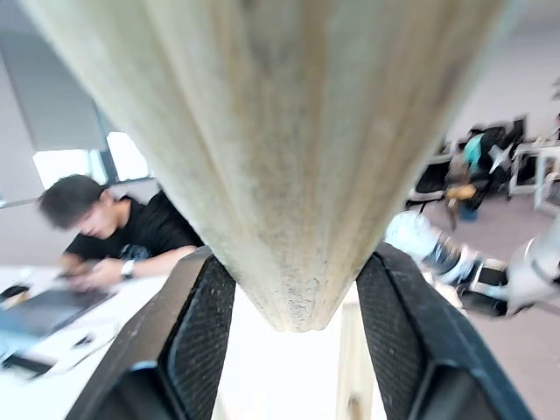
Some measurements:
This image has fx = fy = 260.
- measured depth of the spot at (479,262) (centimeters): 39
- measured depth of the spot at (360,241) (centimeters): 6
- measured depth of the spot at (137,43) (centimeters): 3
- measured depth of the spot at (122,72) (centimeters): 3
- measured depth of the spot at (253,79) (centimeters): 3
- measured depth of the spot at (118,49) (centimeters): 3
